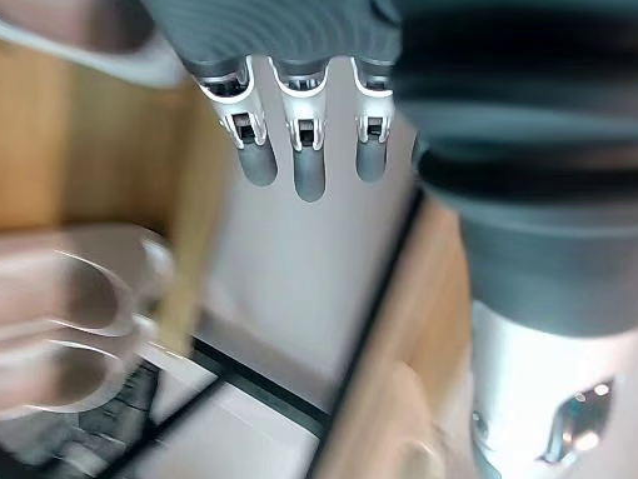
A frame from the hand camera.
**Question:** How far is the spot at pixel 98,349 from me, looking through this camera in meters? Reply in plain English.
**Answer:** About 0.397m from the camera.

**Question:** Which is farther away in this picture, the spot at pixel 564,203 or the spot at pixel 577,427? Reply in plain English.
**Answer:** Farther: the spot at pixel 577,427

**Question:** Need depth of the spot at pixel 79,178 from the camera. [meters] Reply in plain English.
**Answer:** That's 0.380m.

